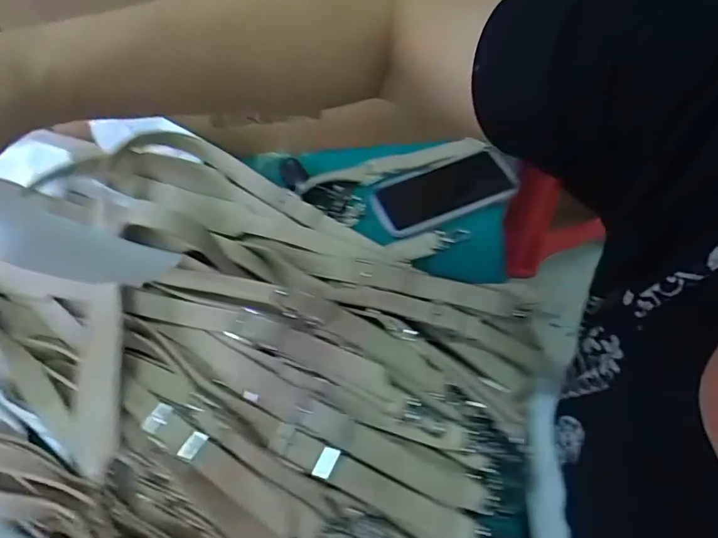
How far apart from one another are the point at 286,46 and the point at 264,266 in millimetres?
297

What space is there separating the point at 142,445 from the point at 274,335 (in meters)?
0.152

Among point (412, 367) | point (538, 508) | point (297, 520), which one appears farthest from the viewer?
point (538, 508)

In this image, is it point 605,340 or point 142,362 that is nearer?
point 605,340

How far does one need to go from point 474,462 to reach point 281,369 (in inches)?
7.42

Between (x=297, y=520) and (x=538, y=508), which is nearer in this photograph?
(x=297, y=520)

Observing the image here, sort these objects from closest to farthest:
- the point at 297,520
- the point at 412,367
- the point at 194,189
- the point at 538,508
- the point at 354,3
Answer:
the point at 354,3, the point at 297,520, the point at 412,367, the point at 538,508, the point at 194,189

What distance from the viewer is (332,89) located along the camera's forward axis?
29.9cm

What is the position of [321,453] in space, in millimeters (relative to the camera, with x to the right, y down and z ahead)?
(-31, 156, 420)

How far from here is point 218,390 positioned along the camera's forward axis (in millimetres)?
457

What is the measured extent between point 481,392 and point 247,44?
0.351m

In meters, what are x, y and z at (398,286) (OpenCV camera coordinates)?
(0.040, 0.018, 0.510)

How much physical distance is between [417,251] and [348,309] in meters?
0.136

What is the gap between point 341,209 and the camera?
2.017 feet

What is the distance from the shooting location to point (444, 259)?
0.572 metres

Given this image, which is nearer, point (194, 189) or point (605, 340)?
point (605, 340)

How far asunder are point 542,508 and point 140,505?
1.291ft

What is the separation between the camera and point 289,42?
26.5 centimetres

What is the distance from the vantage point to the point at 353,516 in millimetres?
407

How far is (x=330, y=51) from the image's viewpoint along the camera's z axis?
0.278 meters

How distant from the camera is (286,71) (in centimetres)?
27.6

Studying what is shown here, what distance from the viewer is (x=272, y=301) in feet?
1.541

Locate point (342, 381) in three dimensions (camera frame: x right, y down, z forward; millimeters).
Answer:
(-15, 99, 437)
